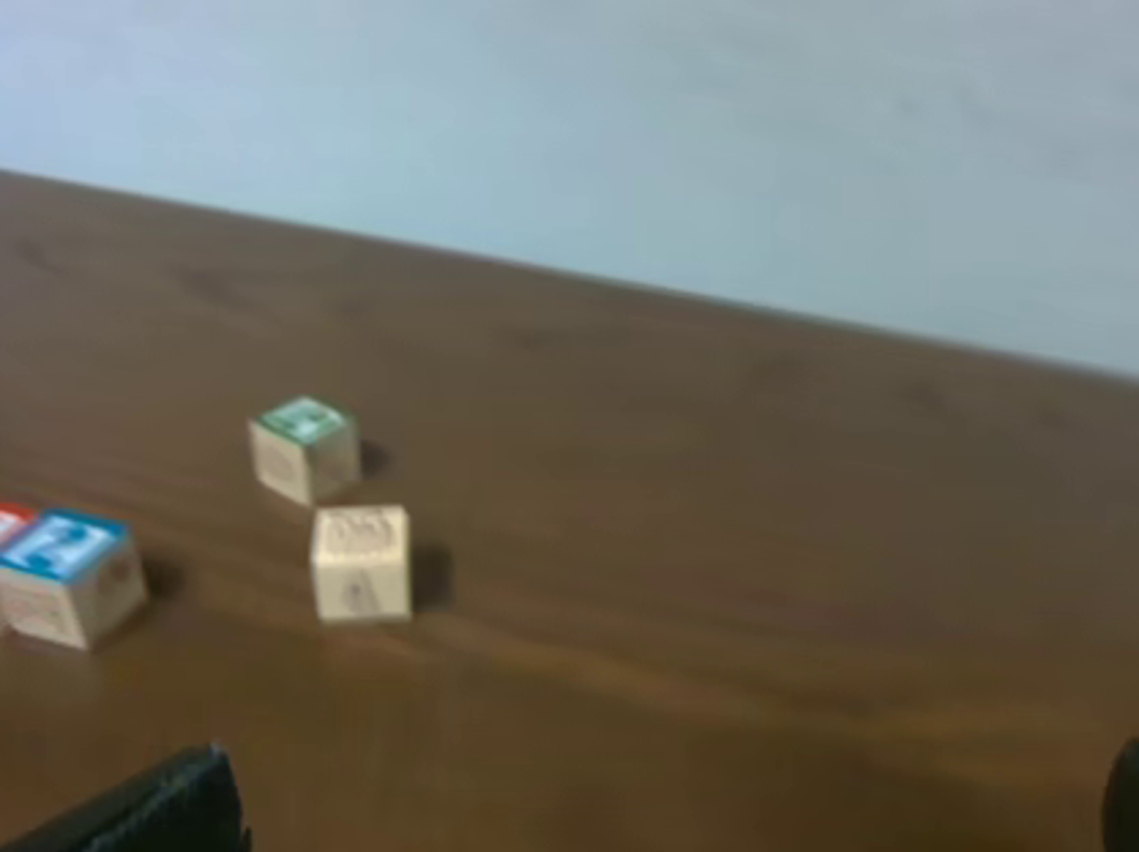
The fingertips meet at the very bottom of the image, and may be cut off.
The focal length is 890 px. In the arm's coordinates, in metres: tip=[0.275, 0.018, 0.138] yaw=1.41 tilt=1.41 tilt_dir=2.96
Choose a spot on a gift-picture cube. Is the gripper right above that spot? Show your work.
Gift-picture cube: at (69, 574)
Spot straight below the gripper: below the picture
Gap right in the picture ≈ -0.173 m
Gap up in the picture ≈ 0.151 m
Picture right, in the arm's axes = (cos(yaw), sin(yaw)) = (cos(1.41), sin(1.41)) = (0.160, 0.987)
Picture up, in the arm's axes = (-sin(yaw), cos(yaw)) = (-0.987, 0.160)
Move = gap right × picture right + gap up × picture up = -0.173 × (0.160, 0.987) + 0.151 × (-0.987, 0.160) = (-0.177, -0.147) m
New position = tip + move = (0.275, 0.018) + (-0.177, -0.147) = (0.098, -0.129) m
Length of the move = √((-0.177)² + (-0.147)²) = 0.230 m
Lined up (within 0.02 m)? 0.230 ≥ 0.02, so no
